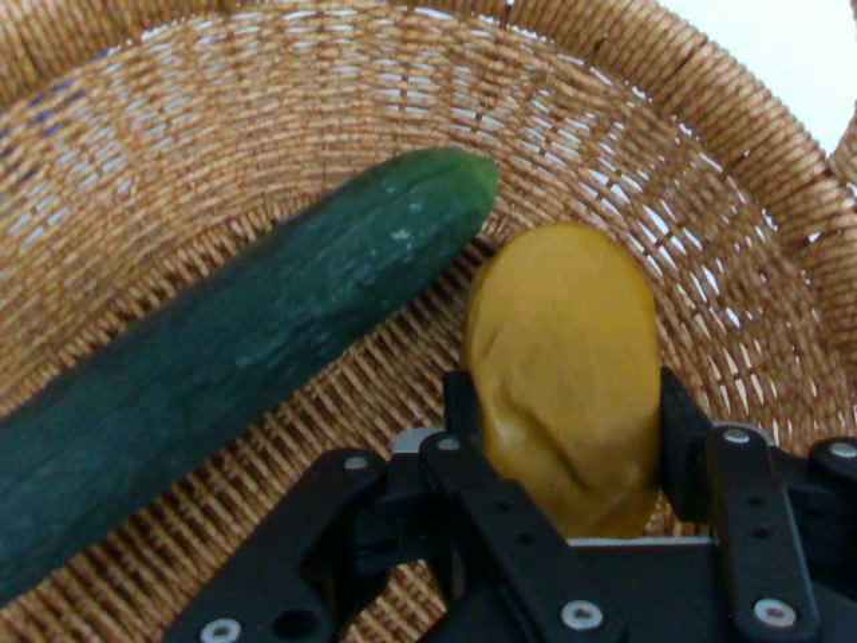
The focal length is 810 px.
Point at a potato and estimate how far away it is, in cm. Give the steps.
Pixel: (563, 369)
Opposite edges: (473, 379), (659, 379)
Apparent size = 659 - 473 = 186 px
Actual size ≈ 4.2 cm
Distance = focal length * actual size / apparent size = 810 * 4.2 / 186 = 18.3 cm
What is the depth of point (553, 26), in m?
0.213
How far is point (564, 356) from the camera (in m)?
0.182
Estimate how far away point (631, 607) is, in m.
0.104
